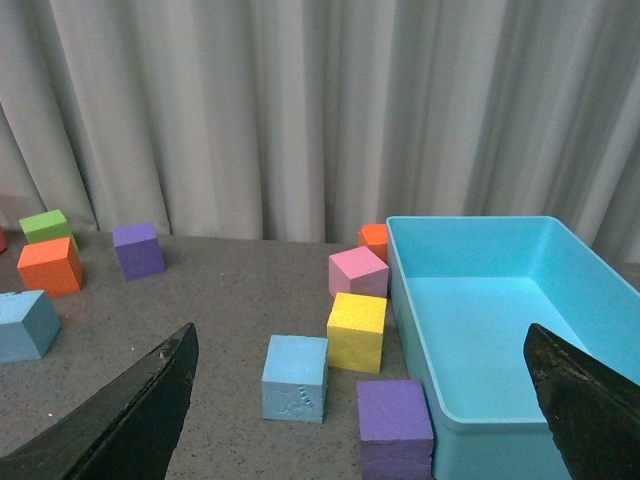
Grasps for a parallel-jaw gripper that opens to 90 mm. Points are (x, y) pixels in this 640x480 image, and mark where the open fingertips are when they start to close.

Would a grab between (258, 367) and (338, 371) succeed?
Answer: Yes

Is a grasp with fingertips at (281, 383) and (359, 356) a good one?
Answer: No

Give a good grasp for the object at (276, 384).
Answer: [[258, 376], [335, 382]]

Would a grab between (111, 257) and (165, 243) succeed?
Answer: Yes

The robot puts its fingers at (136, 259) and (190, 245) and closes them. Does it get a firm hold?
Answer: No

